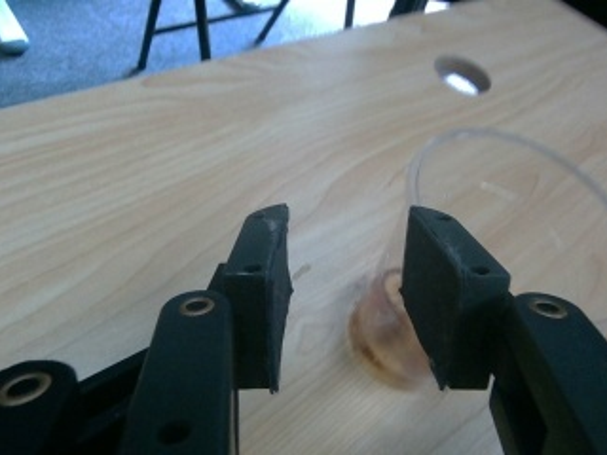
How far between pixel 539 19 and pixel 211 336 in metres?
0.505

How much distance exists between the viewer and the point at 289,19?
1.415 m

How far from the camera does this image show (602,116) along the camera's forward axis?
13.30 inches

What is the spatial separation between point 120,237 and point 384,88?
21.1 cm

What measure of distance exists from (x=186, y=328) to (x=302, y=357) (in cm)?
11.9

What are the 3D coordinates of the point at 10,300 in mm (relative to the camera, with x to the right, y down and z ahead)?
(-120, 30, 167)

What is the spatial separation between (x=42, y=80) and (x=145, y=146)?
3.551ft

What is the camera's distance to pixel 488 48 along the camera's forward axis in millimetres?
368

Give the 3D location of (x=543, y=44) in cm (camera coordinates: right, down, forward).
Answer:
(23.4, -17.9, 39.5)

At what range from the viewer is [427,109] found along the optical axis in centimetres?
29.7

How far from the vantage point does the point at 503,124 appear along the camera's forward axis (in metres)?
0.305

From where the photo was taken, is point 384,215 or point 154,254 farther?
point 384,215

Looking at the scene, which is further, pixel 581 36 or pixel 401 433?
pixel 581 36

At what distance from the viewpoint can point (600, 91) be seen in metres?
0.363

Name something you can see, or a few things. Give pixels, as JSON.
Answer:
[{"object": "clear plastic cup", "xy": [515, 228]}]

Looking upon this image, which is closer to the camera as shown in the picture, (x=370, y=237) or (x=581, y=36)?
(x=370, y=237)

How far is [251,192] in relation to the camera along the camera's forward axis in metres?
0.223

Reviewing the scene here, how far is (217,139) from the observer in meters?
0.241
